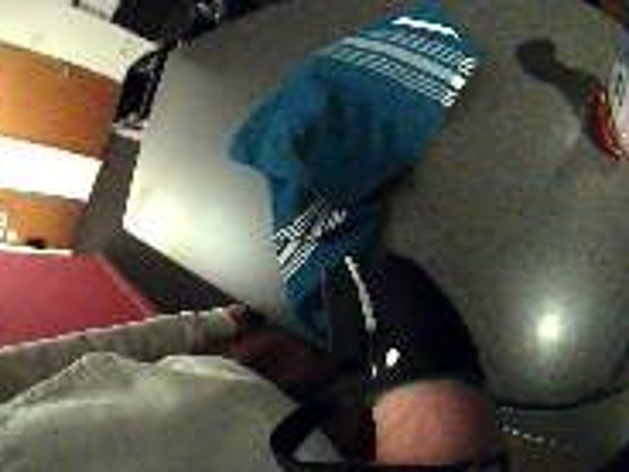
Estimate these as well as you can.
Say which is nearer to the lens: point [193, 141] or point [302, 94]. point [302, 94]
From the camera's point of view, is point [244, 83] or point [459, 227] farther away? point [244, 83]
Depth estimate for point [463, 271], please. (in centimetres) Number only. 30.8
What is the Euclidean distance between point [459, 227] and point [295, 196], in centimetres? Number only. 21.5
Let me check the distance from point [193, 141] to point [463, 271]. (in centimetres) Number only. 56.8
Distance of point [398, 217] from the lens, in centimetres? Number only. 34.5
Please tell me the depth of point [295, 196] as seen from the camera. (in centimetres) Number only. 36.8
